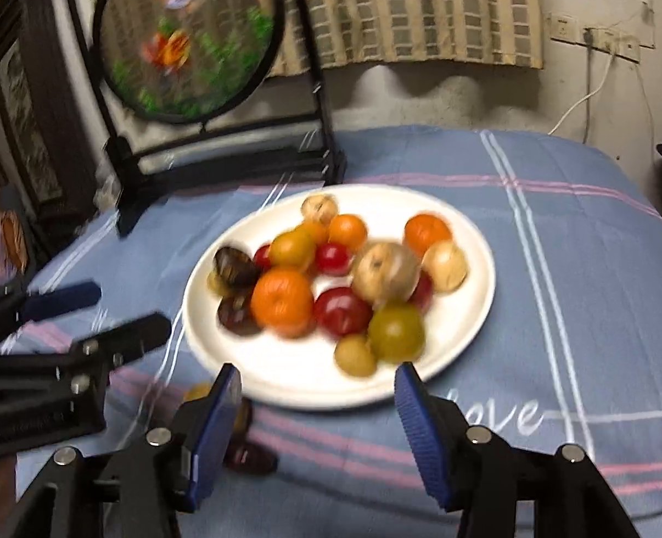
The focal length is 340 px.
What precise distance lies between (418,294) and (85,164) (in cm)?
161.8

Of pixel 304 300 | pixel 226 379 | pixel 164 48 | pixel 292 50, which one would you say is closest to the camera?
pixel 226 379

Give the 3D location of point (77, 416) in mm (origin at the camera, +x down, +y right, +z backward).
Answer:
(51, -88, -84)

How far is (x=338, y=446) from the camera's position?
18.6 centimetres

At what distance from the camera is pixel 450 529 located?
0.13 meters

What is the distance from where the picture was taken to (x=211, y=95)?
0.39 m

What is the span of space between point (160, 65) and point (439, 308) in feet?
1.49

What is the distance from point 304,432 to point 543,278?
226mm

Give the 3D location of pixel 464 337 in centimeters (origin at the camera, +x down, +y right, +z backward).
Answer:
(4.1, 8.2, -19.2)

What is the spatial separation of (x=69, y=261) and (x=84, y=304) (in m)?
0.35

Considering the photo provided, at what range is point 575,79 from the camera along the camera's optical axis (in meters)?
0.69

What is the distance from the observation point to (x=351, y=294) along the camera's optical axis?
225 mm

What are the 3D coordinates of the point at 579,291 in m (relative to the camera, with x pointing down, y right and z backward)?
(0.016, 0.208, -0.226)

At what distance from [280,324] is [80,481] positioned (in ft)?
0.59

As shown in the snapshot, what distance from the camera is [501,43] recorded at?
0.65 m

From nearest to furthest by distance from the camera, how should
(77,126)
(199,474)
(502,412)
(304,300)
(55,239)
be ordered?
(199,474) < (502,412) < (304,300) < (77,126) < (55,239)

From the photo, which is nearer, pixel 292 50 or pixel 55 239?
pixel 292 50

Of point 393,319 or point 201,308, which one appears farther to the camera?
point 201,308

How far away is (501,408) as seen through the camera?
0.588 ft

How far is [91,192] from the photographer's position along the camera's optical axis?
1.26 meters

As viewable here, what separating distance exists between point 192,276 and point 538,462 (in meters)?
0.29

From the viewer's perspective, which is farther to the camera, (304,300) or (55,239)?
(55,239)

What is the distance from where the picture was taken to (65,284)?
0.38 meters
